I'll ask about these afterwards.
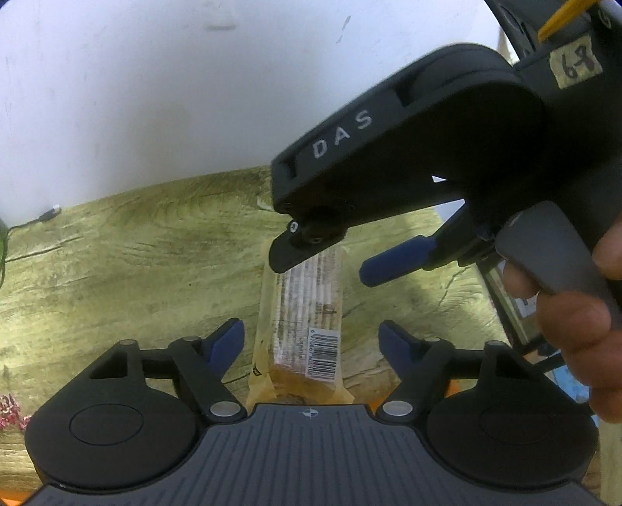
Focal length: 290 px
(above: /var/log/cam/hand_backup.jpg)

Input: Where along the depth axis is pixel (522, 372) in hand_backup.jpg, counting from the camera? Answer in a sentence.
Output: The z-distance from the camera to pixel (522, 372) in hand_backup.jpg is 69mm.
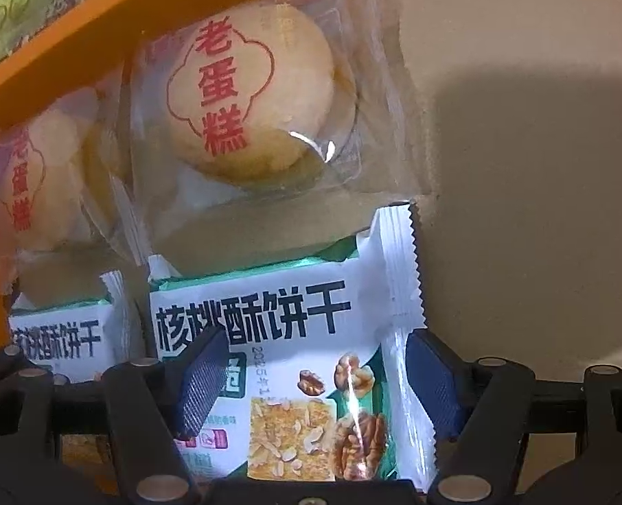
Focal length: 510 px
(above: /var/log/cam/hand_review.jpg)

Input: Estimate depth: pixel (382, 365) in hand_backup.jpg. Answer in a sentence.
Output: By my estimate, pixel (382, 365) in hand_backup.jpg is 199mm from the camera.
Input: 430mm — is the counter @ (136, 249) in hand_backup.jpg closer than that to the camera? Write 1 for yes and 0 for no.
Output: 1
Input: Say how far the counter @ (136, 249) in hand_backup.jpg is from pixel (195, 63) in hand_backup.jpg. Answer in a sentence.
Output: A straight line from the counter @ (136, 249) in hand_backup.jpg to pixel (195, 63) in hand_backup.jpg would be 146mm long.
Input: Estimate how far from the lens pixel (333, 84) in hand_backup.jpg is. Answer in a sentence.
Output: The camera sees pixel (333, 84) in hand_backup.jpg at a depth of 224mm.
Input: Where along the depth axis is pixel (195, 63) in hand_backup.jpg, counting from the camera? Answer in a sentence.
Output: Measured from the camera, pixel (195, 63) in hand_backup.jpg is 159mm away.
